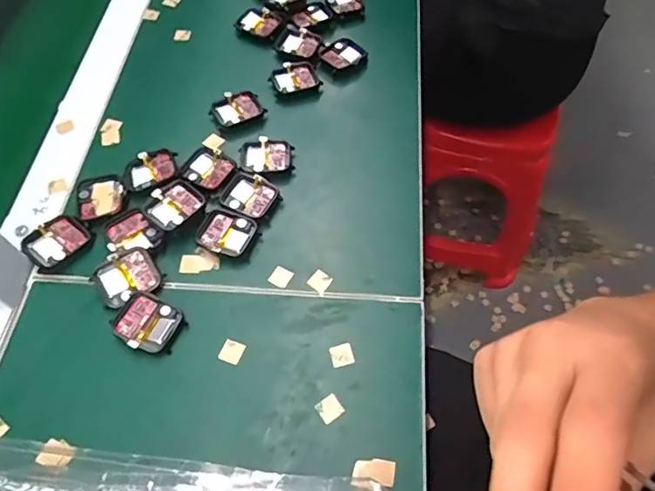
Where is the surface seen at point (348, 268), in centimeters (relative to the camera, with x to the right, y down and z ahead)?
(1.7, 1.8, 40.5)

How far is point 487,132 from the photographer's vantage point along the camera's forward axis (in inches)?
34.68

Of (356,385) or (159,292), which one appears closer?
(356,385)

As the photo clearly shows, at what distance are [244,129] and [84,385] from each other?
25.0 centimetres

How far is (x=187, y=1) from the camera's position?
57.4cm

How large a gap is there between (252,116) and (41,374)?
26.9 cm

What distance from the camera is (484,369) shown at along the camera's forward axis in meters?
0.238

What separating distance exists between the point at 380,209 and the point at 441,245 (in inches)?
28.55

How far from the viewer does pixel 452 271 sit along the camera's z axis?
122.9cm

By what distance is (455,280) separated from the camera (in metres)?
1.223

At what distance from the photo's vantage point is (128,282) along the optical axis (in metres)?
0.394

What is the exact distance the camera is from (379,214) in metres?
0.437

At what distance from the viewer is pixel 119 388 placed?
36.2cm

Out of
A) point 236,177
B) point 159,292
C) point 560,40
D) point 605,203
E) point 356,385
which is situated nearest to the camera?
point 356,385

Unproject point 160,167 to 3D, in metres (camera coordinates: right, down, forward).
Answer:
(-0.142, -0.067, 0.447)

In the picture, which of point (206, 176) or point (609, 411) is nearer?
point (609, 411)

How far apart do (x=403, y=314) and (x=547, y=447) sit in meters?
0.218

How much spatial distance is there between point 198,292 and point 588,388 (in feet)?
0.961

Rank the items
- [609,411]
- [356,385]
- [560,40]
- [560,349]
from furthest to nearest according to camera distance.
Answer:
[560,40]
[356,385]
[560,349]
[609,411]

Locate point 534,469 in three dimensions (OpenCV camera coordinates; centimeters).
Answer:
(6.9, 7.4, 16.6)

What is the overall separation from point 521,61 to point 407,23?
27.9 centimetres

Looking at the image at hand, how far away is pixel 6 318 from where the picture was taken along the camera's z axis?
38.6 cm

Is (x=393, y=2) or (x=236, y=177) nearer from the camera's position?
(x=236, y=177)
